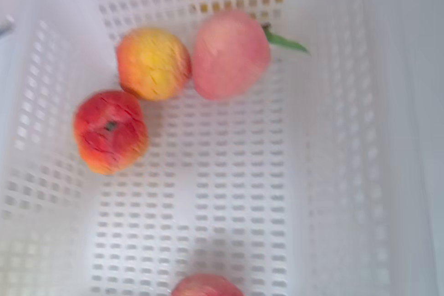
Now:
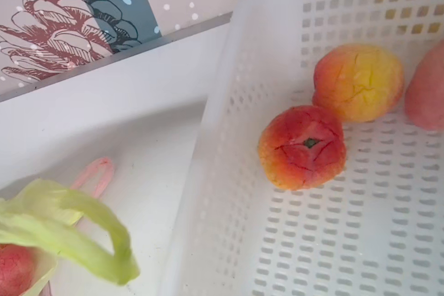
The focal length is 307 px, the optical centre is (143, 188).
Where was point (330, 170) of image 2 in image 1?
[131, 150]
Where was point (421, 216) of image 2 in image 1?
[217, 177]
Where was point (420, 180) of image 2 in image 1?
[215, 146]
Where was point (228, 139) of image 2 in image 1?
[31, 133]
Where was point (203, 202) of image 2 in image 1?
[4, 203]
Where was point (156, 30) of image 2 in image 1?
out of view
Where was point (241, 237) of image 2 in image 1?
[74, 227]
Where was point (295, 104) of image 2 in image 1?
[117, 88]
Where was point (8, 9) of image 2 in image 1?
out of view
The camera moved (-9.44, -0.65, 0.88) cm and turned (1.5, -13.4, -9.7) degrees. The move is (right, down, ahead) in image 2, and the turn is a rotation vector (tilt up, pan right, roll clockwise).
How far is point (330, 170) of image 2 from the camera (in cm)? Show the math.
In image 1: (131, 150)
Lens distortion: small
Corrected for the turn = (131, 150) rotated by (-1.5, 13.4, 9.7) degrees = (209, 162)
Disparity in x = 209 - 330 = -121 px
Pixels from centre = 209 - 143 = 66 px
Depth = (focal length * move right - pixels from centre * move ahead) / disparity = (307 * (-9.44) - 66 * 0.88) / (-121) = (-2898.08 - 58.08) / (-121) = -2956.16 / (-121) = 24.4 cm
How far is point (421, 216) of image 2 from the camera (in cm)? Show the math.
In image 1: (217, 177)
Lens distortion: small
Corrected for the turn = (217, 177) rotated by (-1.5, 13.4, 9.7) degrees = (299, 205)
Disparity in x = 299 - 421 = -122 px
Pixels from centre = 299 - 143 = 156 px
Depth = (focal length * move right - pixels from centre * move ahead) / disparity = (307 * (-9.44) - 156 * 0.88) / (-122) = (-2898.08 - 137.28) / (-122) = -3035.36 / (-122) = 24.9 cm
